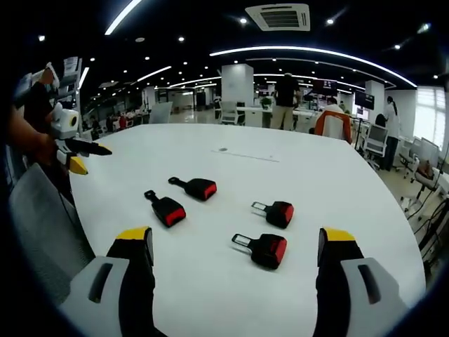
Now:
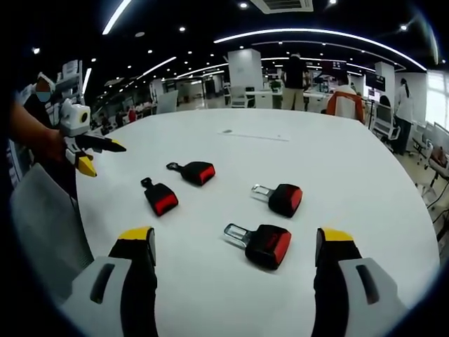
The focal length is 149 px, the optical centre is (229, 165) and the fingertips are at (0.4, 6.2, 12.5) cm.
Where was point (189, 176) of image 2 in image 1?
[193, 192]
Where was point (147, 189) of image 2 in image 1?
[153, 202]
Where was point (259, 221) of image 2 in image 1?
[260, 231]
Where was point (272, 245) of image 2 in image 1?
[273, 249]
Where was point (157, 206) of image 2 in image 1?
[167, 218]
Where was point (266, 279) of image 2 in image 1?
[269, 279]
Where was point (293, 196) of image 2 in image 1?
[287, 211]
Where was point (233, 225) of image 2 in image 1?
[239, 234]
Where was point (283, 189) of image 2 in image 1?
[278, 206]
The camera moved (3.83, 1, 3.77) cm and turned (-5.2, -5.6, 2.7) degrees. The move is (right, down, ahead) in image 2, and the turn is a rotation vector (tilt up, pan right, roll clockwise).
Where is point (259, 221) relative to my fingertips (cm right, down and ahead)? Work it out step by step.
In image 1: (260, 231)
Lens distortion: too large to triangulate
Estimated depth ≈ 21.3 cm
Right of the camera ≈ 4.6 cm
Down from the camera ≈ 8.6 cm
From the fingertips = (right, down, depth) - fingertips = (4.6, 8.6, 21.3) - (0.4, 6.2, 12.5) = (4.2, 2.4, 8.8) cm
Is that point where the fingertips would close? no
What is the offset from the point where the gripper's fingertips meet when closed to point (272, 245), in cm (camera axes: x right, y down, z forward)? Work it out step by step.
In image 1: (273, 249)
Lens distortion: too large to triangulate
Estimated depth ≈ 14.3 cm
Right of the camera ≈ 4.8 cm
Down from the camera ≈ 8.9 cm
From the fingertips = (right, down, depth) - fingertips = (4.8, 8.9, 14.3) - (0.4, 6.2, 12.5) = (4.4, 2.7, 1.8) cm
Is that point where the fingertips would close? no
